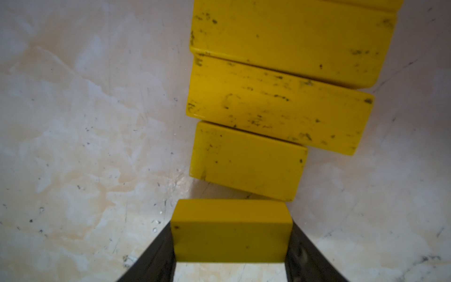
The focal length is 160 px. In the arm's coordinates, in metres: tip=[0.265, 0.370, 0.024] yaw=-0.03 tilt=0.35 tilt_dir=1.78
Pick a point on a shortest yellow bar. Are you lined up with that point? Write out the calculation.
Shortest yellow bar: pixel (246, 161)
Where the gripper would land: (229, 215)
Gap right in the picture: about 0.011 m
Gap up in the picture: about 0.040 m
Picture right, in the arm's axes = (cos(yaw), sin(yaw)) = (cos(-0.03), sin(-0.03)) = (1.000, -0.030)
Picture up, in the arm's axes = (-sin(yaw), cos(yaw)) = (0.030, 1.000)
Move = gap right * picture right + gap up * picture up = 0.011 * (1.000, -0.030) + 0.040 * (0.030, 1.000) = (0.012, 0.040) m
Target = tip + move = (0.265, 0.370) + (0.012, 0.040) = (0.277, 0.410) m
Length of the move = sqrt(0.012^2 + 0.040^2) = 0.042 m
Lined up (within 0.02 m)? 0.042 >= 0.02, so no
